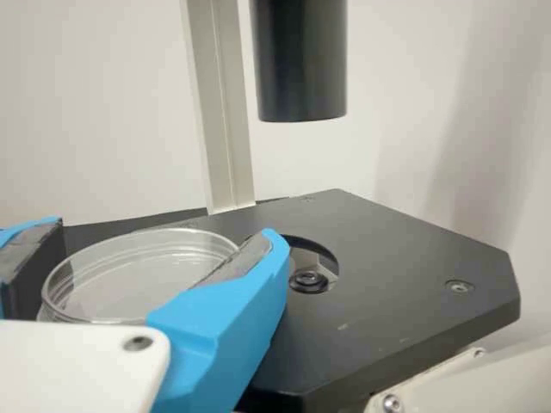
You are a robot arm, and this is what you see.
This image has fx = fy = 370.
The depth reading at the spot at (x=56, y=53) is 722 mm.
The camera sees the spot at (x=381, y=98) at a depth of 424 mm.
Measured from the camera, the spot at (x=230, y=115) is 302 mm away.
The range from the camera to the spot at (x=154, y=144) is 833 mm.
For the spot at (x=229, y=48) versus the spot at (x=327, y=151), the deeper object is the spot at (x=327, y=151).
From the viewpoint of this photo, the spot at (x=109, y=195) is 741 mm away.
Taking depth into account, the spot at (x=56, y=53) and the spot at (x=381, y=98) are 637 mm apart.
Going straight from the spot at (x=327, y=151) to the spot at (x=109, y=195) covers 454 mm.
